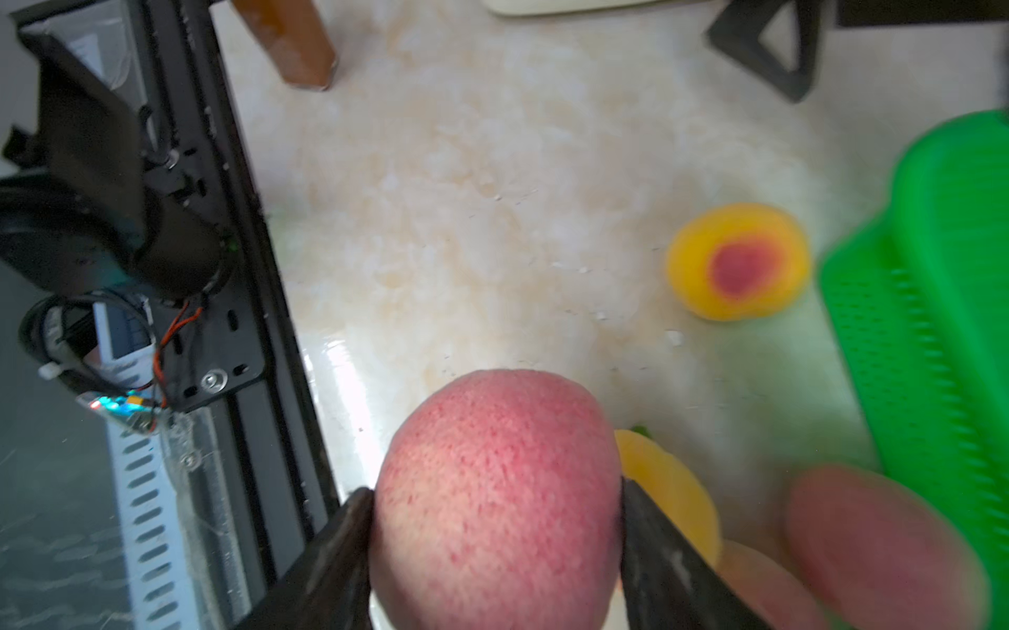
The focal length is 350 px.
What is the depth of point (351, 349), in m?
0.26
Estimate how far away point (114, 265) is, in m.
0.18
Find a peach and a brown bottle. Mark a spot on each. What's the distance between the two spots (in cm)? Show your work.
Peach: pixel (499, 534), depth ≈ 7.6 cm
Brown bottle: pixel (285, 22), depth ≈ 26.6 cm
Offset across the image ≈ 29.1 cm
Depth offset = 26.6 - 7.6 = 19.0 cm
Total distance = √(offset across the image² + depth offset²) = √(29.1² + 19.0²) = 34.8 cm
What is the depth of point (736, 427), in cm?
25.0
